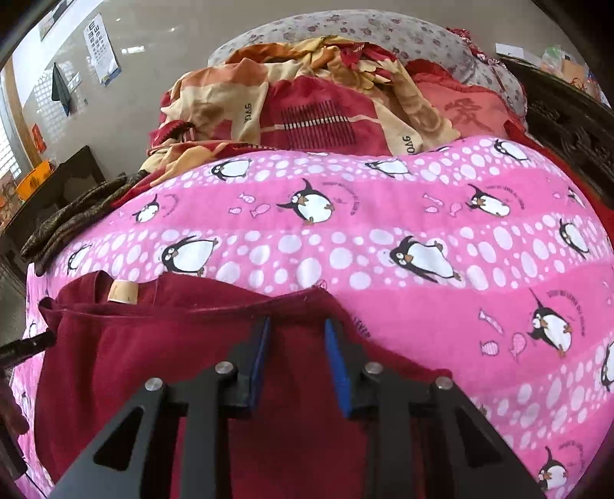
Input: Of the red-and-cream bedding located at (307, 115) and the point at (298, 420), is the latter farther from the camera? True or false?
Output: false
